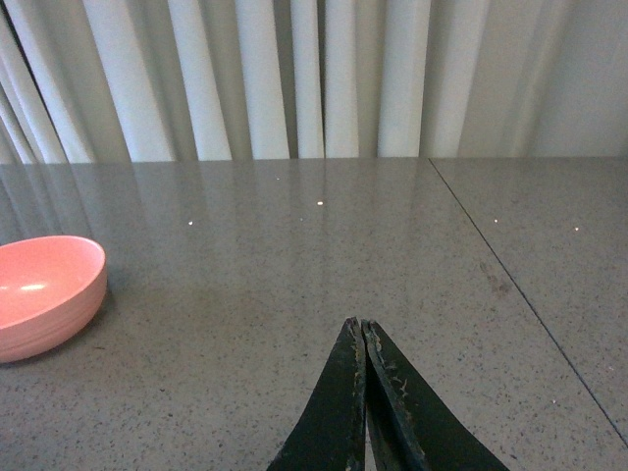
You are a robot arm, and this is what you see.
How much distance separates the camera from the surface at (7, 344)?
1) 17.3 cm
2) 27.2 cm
2
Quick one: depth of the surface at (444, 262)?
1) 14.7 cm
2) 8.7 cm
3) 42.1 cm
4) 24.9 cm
3
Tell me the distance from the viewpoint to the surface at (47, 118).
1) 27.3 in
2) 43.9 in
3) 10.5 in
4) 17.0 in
1
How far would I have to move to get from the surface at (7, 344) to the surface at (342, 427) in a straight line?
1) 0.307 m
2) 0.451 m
1
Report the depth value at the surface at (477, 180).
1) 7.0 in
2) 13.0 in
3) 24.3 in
3
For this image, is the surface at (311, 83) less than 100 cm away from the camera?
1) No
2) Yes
2
